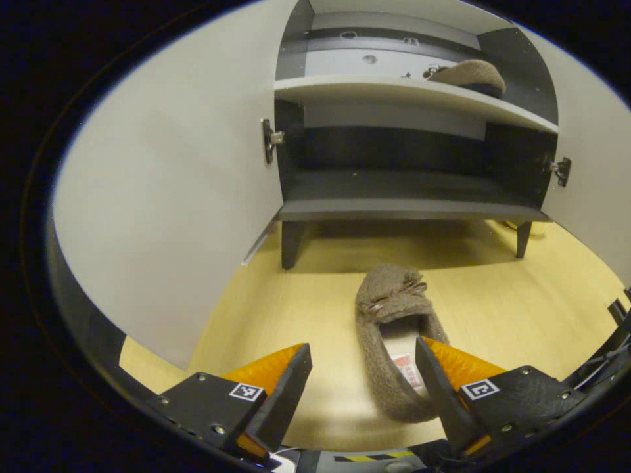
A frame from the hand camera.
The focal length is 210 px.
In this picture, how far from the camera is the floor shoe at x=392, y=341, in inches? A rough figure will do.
It's about 8 inches away.
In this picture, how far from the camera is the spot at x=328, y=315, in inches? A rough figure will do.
It's about 10 inches away.
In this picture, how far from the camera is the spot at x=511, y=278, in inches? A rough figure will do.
It's about 10 inches away.
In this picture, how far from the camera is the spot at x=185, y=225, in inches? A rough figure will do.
It's about 5 inches away.
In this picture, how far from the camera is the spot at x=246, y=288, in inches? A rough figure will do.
It's about 13 inches away.
